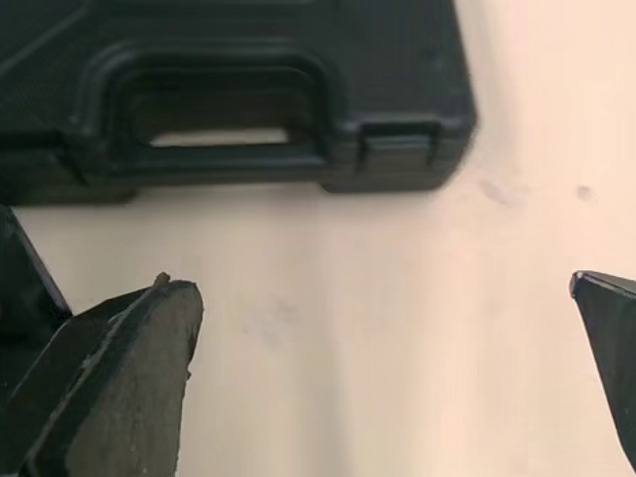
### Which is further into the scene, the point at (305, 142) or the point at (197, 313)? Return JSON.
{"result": "point at (305, 142)"}

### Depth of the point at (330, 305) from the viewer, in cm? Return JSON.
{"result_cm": 24.7}

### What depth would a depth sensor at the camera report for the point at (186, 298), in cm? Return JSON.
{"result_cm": 9.4}

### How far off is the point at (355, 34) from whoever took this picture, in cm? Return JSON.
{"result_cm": 22.9}

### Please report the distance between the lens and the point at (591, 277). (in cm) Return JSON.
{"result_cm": 9.3}

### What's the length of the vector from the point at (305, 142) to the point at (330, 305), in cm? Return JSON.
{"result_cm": 7.5}

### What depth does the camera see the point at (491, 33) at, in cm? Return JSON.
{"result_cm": 30.0}

